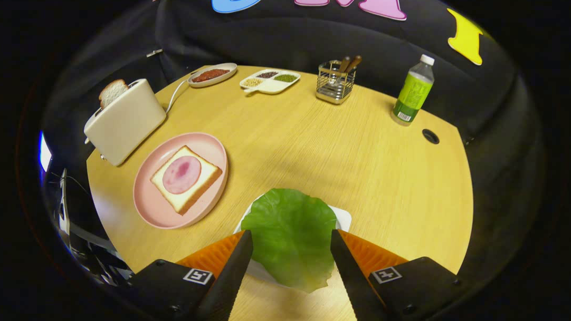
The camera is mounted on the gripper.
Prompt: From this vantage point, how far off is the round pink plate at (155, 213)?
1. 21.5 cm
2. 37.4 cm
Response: 1

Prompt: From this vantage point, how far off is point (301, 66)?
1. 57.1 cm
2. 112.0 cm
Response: 1

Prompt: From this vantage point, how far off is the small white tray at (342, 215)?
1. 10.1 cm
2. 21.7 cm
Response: 2

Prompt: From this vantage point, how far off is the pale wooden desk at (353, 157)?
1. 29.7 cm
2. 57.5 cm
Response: 1

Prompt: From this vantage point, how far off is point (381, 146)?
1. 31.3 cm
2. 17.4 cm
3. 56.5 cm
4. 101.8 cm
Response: 1

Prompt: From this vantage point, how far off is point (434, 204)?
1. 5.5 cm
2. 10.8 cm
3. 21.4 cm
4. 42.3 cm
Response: 3

